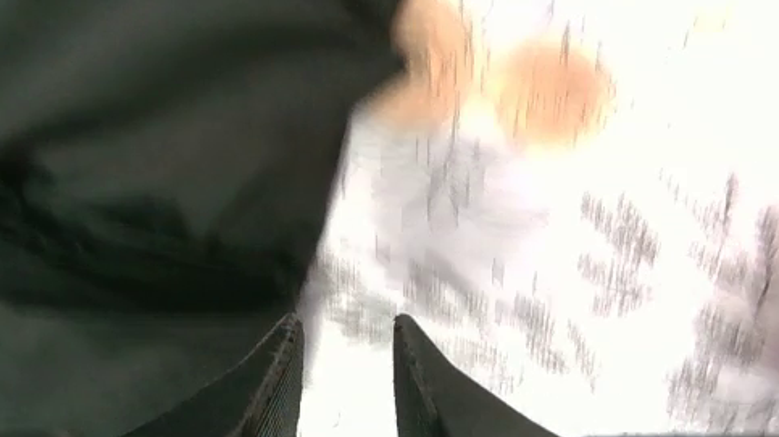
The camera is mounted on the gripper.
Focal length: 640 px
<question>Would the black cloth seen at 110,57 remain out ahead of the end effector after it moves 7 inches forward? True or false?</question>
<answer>false</answer>
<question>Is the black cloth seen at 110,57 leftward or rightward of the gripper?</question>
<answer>left</answer>
